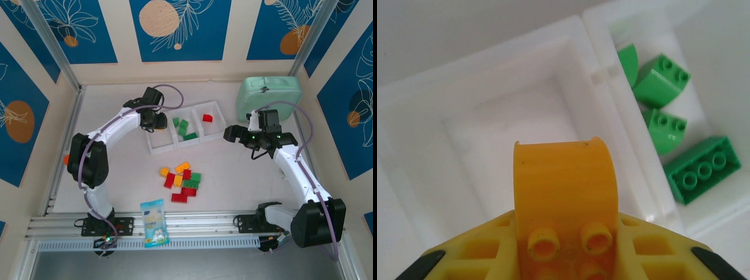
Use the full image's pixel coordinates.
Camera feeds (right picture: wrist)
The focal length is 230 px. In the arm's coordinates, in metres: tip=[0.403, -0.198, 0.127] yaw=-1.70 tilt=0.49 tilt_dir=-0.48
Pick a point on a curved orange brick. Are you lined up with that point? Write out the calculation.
Curved orange brick: pixel (565, 193)
Going straight down, the gripper lands at: (567, 224)
Offset right in the picture ≈ -0.005 m
Offset up in the picture ≈ 0.018 m
Picture right, in the arm's axes = (cos(yaw), sin(yaw)) = (cos(-1.70), sin(-1.70)) = (-0.129, -0.992)
Picture up, in the arm's axes = (-sin(yaw), cos(yaw)) = (0.992, -0.129)
Move = offset right × picture right + offset up × picture up = -0.005 × (-0.129, -0.992) + 0.018 × (0.992, -0.129) = (0.019, 0.003) m
Goal = tip + move = (0.403, -0.198) + (0.019, 0.003) = (0.422, -0.195) m
Length of the move = √(0.019² + 0.003²) = 0.019 m
Lined up (within 0.02 m)? 0.019 < 0.02, so yes
